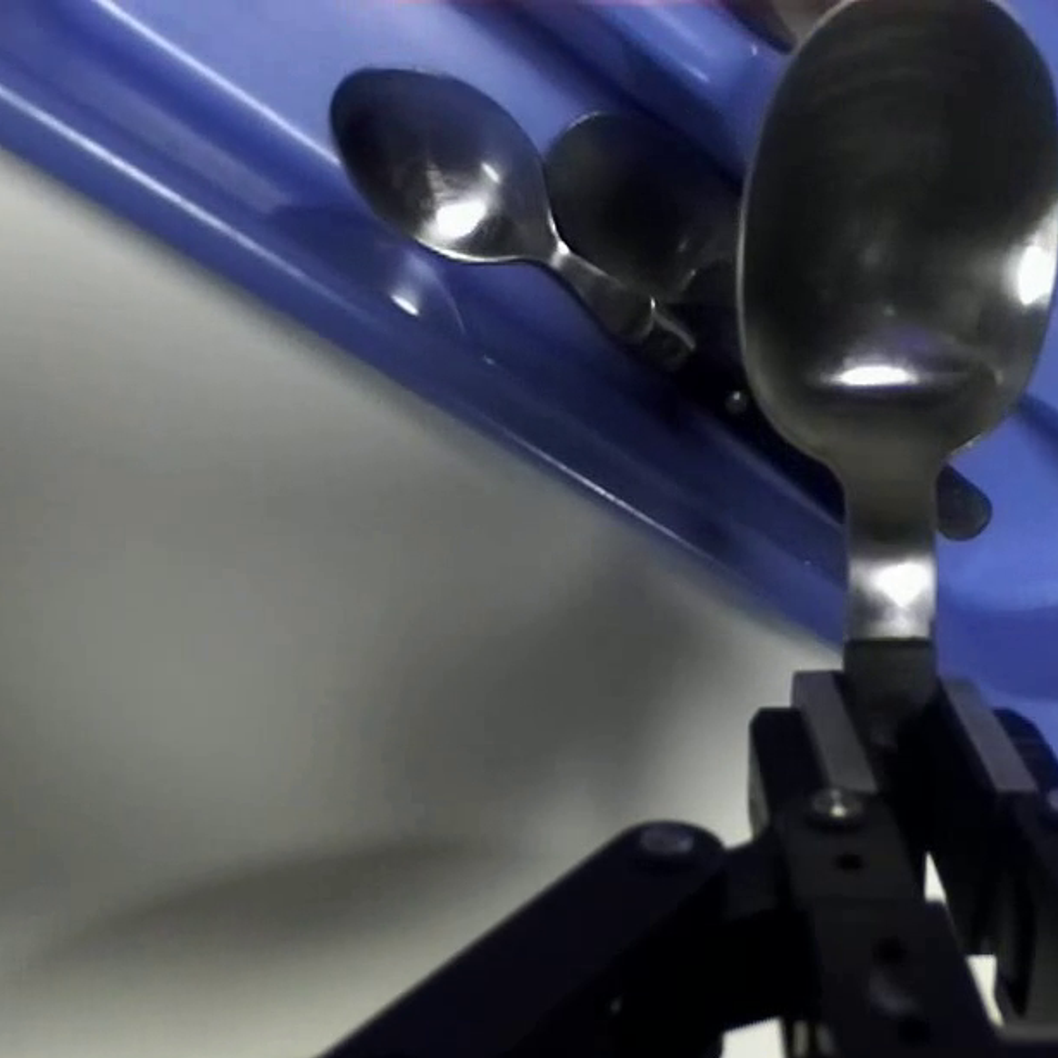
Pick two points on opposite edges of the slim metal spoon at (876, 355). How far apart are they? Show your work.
Real size ≈ 3.9 cm
Edge pixels: (743, 345), (1032, 367)
Size in the image = √((1032 - 743)² + (367 - 345)²) = 290 px
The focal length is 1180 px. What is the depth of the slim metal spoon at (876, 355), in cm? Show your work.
Distance from the camera = focal length × real size / size in the image = 1180 × 3.9 / 290 = 15.9 cm
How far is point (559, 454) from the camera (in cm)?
21.6
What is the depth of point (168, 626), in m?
0.262
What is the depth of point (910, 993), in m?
0.090
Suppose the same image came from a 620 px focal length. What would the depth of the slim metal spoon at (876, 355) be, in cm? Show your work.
Distance from the camera = focal length × real size / size in the image = 620 × 3.9 / 290 = 8.3 cm
